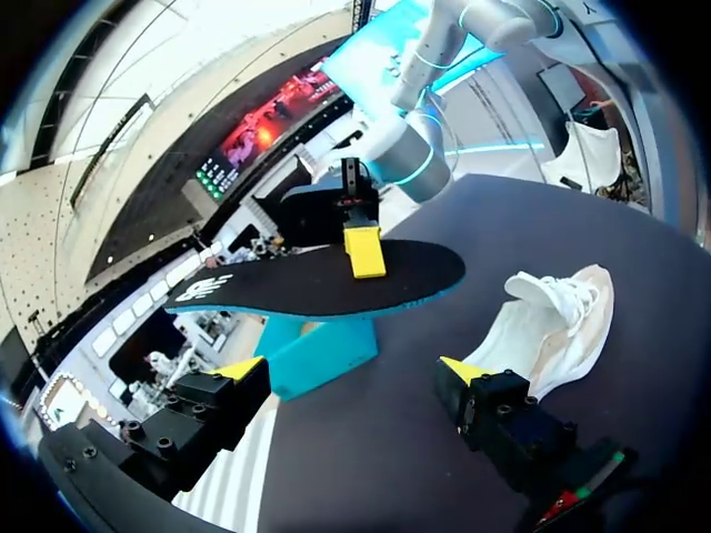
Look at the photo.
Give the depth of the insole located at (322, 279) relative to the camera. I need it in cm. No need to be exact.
16 centimetres
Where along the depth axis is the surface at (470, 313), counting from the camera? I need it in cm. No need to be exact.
40 centimetres
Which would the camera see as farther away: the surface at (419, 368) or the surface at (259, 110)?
the surface at (259, 110)
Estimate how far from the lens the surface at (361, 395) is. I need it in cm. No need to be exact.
42 centimetres
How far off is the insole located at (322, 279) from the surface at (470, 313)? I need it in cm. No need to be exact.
34 centimetres
